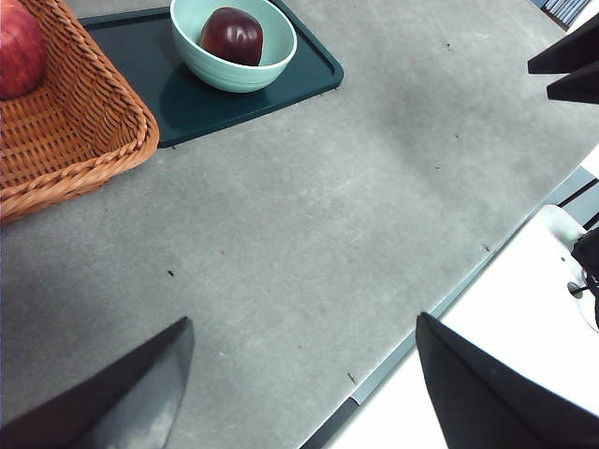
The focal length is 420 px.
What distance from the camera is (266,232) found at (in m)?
0.369

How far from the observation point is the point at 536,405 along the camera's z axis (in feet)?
0.248

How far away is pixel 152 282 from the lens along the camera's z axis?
12.31 inches

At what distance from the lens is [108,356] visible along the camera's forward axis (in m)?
0.279

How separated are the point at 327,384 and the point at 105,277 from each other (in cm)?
17.9

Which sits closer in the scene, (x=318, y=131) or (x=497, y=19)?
(x=318, y=131)

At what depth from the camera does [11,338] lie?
265 millimetres

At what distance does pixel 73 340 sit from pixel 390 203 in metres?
0.304

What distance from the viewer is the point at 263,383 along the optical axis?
0.997 feet

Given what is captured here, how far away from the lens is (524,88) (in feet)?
2.180

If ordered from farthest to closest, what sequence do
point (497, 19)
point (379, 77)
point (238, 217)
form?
point (497, 19) > point (379, 77) > point (238, 217)

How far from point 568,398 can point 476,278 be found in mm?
132

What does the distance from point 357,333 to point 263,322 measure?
79 mm

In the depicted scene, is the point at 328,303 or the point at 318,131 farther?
the point at 318,131

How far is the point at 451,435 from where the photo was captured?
100mm

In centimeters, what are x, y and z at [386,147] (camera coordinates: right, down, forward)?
(9.0, -8.8, 48.1)

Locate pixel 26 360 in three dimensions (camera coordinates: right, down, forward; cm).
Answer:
(-17.2, 8.3, 26.2)

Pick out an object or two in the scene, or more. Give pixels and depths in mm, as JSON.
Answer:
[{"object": "plum", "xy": [235, 36], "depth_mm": 394}]
